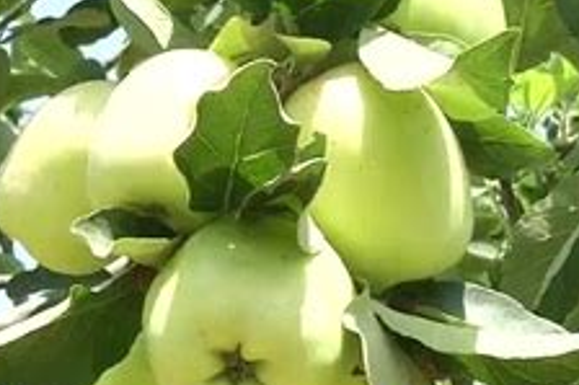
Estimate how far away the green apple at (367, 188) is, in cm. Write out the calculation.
Edges: (357, 63), (411, 280)
Actual span ≈ 7.4 cm
Apparent span = √((411 − 357)² + (280 − 63)²) = 224 px
Focal length ≈ 3760 px
Distance from the camera = focal length × actual span ÷ apparent span = 3760 × 7.4 ÷ 224 = 124.2 cm
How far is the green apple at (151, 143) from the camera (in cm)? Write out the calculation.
Edges: (213, 52), (172, 226)
Actual span ≈ 6.0 cm
Apparent span = √((213 − 172)² + (226 − 52)²) = 179 px
Distance from the camera = focal length × actual span ÷ apparent span = 3760 × 6.0 ÷ 179 = 126.0 cm
